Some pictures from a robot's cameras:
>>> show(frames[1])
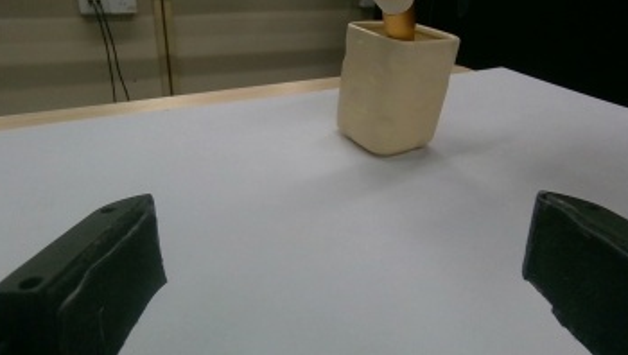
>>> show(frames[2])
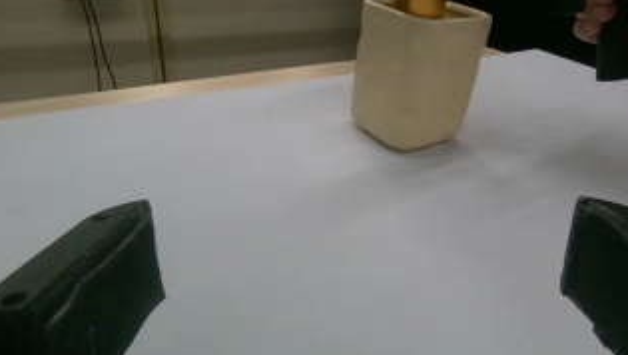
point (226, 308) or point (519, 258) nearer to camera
Point (226, 308)
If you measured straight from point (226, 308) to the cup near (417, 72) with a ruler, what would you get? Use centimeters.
21.7 centimetres
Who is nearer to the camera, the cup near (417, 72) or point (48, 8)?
The cup near (417, 72)
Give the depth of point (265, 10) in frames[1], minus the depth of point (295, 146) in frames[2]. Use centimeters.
121.5 centimetres
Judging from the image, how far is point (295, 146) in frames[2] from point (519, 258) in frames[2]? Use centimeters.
18.6 centimetres
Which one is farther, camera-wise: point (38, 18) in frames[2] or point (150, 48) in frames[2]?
Point (150, 48) in frames[2]
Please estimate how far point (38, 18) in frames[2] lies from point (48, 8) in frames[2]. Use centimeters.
4.0 centimetres
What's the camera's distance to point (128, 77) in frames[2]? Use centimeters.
144.0 centimetres
